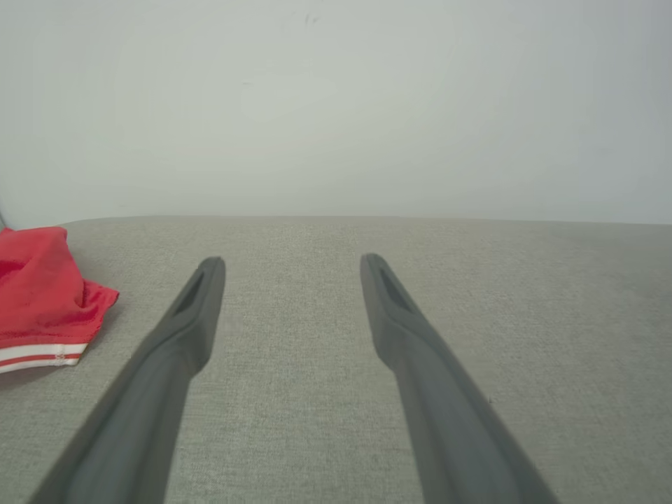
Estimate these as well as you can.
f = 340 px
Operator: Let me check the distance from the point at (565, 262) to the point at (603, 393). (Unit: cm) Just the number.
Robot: 18.5
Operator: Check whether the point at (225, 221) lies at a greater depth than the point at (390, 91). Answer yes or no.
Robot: No
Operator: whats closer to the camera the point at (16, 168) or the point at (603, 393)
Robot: point at (603, 393)
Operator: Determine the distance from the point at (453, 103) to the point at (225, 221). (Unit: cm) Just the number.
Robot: 43.7
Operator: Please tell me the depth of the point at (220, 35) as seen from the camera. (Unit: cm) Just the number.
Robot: 52.0
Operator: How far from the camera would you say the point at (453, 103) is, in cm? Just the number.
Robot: 59.8
